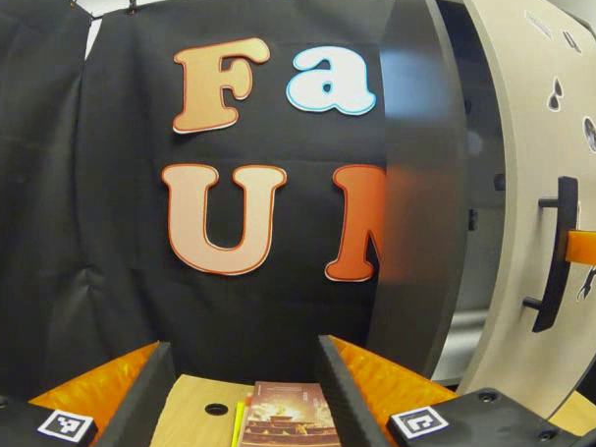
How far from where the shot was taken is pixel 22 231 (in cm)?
52.1

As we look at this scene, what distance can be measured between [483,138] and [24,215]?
1.082 meters

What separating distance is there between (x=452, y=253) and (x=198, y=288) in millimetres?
650

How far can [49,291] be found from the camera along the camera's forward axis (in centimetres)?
59.0

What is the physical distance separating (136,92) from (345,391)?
92.6 cm

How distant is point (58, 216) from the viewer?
0.635 metres

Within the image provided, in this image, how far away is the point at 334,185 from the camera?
0.709 meters

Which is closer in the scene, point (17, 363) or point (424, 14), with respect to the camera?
point (424, 14)

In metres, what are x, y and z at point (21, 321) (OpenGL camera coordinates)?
(-0.632, -0.290, -0.490)

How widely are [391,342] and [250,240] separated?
0.418 m

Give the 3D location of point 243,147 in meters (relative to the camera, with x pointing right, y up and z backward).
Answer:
(-0.130, 0.207, -0.726)

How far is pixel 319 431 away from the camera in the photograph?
0.445 metres

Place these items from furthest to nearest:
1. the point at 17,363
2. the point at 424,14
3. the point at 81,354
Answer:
the point at 81,354
the point at 17,363
the point at 424,14

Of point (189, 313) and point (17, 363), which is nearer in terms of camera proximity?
point (17, 363)

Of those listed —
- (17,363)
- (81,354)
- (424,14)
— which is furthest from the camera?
(81,354)

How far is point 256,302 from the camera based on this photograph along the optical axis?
0.768 metres

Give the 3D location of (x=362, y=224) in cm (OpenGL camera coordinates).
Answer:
(14.9, -0.4, -70.9)

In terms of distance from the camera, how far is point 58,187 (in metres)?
0.635

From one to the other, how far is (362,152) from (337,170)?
7.8 cm

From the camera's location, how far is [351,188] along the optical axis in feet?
2.298

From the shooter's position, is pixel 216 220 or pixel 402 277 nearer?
pixel 402 277

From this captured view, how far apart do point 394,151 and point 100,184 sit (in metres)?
0.742

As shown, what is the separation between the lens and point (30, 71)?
0.488 m
